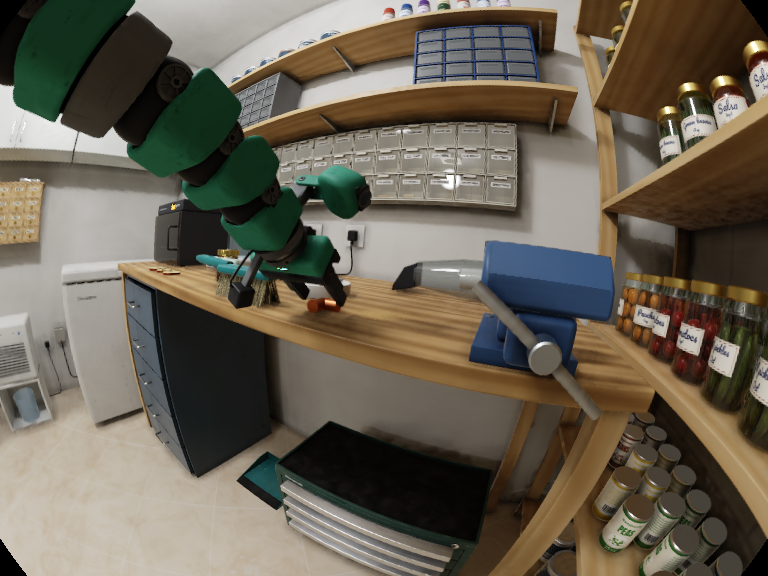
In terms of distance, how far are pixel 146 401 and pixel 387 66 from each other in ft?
6.23

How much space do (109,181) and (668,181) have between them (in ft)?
8.39

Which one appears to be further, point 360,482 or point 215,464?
point 215,464

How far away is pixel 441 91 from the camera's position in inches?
25.84

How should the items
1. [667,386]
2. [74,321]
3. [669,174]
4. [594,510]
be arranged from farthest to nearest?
[74,321] > [594,510] > [669,174] > [667,386]

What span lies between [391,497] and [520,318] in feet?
2.25

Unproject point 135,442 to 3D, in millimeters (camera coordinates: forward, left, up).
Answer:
(830, 1254, -780)

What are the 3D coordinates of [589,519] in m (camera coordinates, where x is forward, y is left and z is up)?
(0.316, -0.433, -0.488)

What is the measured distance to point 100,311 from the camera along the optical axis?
2.789ft

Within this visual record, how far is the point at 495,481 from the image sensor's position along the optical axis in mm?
802

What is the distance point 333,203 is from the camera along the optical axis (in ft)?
1.10

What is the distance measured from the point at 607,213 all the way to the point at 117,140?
2.35 metres

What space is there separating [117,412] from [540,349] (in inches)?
73.04

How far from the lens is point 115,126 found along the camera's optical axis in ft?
0.34

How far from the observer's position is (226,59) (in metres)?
1.39

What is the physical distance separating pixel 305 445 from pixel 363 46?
59.08 inches

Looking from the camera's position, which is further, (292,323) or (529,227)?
(529,227)

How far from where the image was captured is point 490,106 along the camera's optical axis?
27.15 inches

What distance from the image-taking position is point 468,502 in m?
0.57

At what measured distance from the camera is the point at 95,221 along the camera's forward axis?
107.0 cm

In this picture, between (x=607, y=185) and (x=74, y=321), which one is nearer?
(x=607, y=185)

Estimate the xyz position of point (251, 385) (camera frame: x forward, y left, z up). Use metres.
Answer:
(1.116, 0.609, -0.448)

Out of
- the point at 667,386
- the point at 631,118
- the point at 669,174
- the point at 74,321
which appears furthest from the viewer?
the point at 74,321
